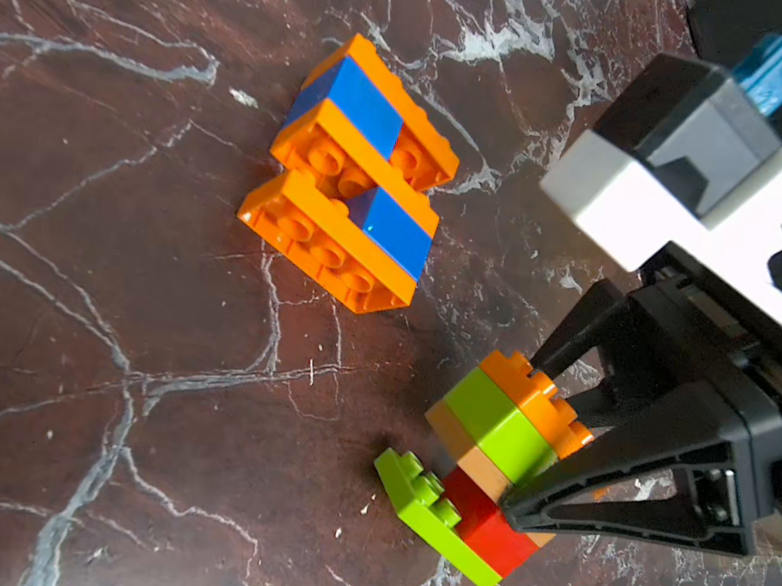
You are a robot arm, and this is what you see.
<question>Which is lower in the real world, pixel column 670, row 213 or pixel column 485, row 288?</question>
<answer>pixel column 485, row 288</answer>
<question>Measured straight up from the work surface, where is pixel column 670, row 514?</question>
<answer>8.6 cm</answer>
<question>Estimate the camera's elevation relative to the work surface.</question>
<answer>16.6 cm</answer>
